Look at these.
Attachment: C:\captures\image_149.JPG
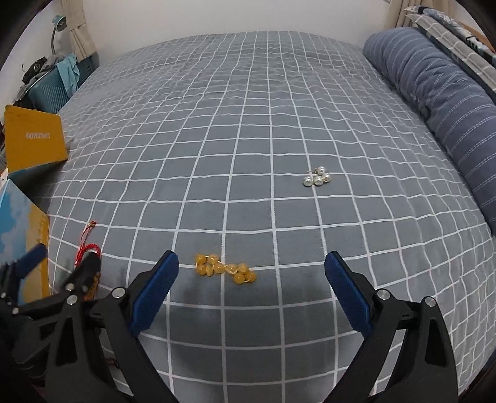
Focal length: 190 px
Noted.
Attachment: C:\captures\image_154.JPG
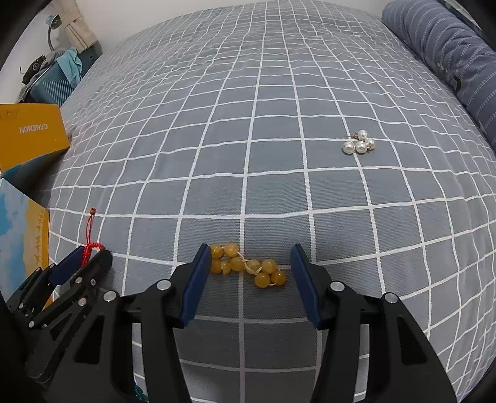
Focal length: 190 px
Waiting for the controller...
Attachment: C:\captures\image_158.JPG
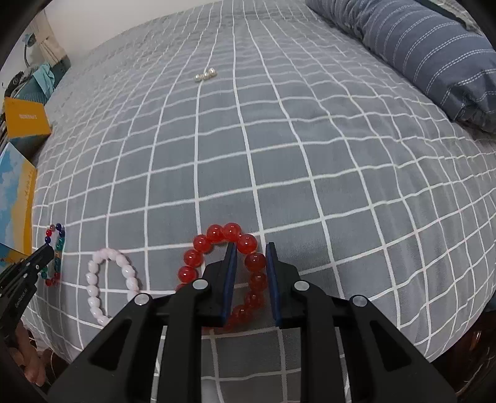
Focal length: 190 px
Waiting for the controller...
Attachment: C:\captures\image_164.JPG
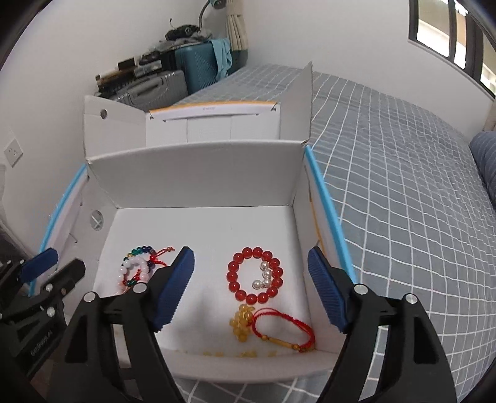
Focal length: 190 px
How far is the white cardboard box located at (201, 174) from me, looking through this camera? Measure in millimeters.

256

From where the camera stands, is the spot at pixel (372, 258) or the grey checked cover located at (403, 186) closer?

spot at pixel (372, 258)

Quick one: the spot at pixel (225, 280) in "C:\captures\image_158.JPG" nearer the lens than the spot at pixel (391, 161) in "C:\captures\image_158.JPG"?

Yes

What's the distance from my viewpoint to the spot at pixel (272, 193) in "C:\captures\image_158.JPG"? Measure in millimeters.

156

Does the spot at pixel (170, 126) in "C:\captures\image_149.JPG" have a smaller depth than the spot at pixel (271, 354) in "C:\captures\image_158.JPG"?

No

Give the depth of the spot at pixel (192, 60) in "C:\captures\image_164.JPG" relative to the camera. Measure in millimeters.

713

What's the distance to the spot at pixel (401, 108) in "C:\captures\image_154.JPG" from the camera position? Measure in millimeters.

187

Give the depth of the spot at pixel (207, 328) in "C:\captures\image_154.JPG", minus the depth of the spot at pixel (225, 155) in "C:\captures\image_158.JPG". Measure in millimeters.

-68

